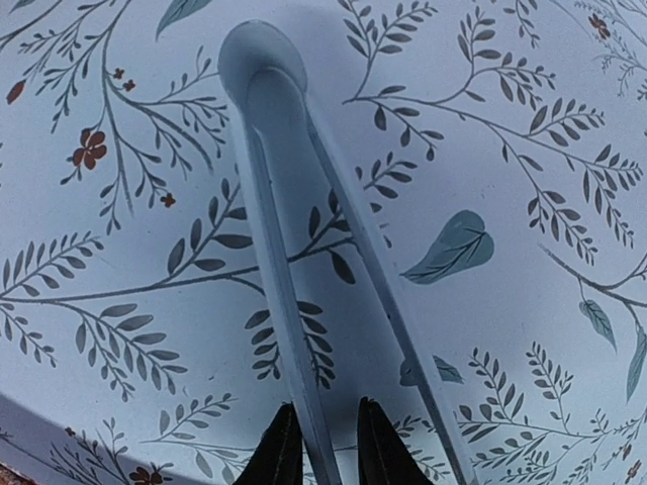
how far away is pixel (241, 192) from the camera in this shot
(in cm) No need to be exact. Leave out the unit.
9
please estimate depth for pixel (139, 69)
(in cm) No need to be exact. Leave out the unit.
9
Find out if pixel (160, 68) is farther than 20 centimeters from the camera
no
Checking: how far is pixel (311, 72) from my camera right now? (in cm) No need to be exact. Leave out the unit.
9
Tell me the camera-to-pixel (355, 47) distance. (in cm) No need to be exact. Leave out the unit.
10
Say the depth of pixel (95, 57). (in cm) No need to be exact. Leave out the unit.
9
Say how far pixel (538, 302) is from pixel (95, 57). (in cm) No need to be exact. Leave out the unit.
17
